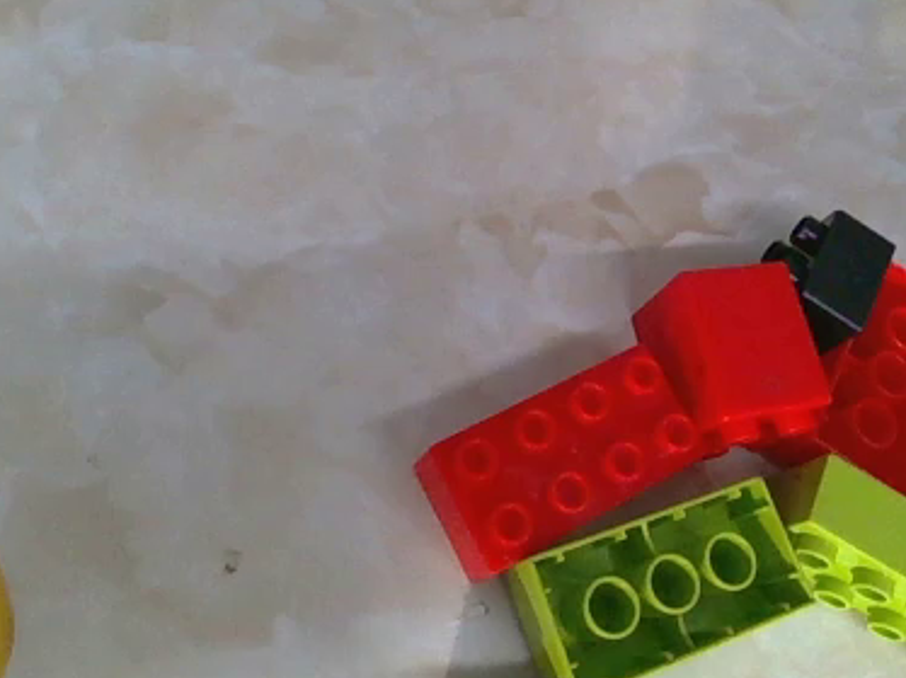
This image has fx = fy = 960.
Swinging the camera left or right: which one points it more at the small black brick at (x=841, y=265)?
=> Right
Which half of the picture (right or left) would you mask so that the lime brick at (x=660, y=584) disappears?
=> Right
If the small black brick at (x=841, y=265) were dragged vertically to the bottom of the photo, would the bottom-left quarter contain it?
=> No
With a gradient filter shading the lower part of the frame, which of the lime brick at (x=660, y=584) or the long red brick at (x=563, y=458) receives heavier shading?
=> The lime brick
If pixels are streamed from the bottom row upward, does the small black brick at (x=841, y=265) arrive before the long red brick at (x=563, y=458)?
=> No
